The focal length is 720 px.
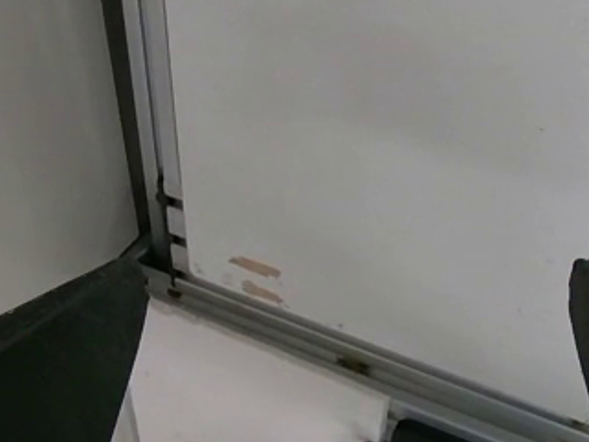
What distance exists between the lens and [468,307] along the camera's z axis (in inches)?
13.59

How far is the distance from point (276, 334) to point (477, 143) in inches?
7.58

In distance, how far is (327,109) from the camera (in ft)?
1.044

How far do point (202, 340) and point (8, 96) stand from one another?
0.602ft

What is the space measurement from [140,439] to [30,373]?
1.638 ft

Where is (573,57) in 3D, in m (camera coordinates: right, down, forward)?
(0.102, -0.060, 0.250)

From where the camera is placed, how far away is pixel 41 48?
38.7 centimetres

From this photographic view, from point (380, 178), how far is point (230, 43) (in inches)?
3.58

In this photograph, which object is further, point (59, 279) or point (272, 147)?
point (59, 279)

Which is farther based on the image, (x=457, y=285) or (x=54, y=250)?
(x=54, y=250)

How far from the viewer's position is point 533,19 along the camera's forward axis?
0.250 metres

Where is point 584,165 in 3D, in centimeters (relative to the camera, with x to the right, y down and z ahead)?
(11.5, -2.2, 27.3)

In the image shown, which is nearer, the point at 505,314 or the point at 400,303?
the point at 505,314

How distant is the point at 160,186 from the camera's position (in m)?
0.435

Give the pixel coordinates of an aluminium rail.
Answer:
(145, 76)

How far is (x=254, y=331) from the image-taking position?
0.440 m

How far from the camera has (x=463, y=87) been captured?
0.279m

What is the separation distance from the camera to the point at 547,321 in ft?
1.072
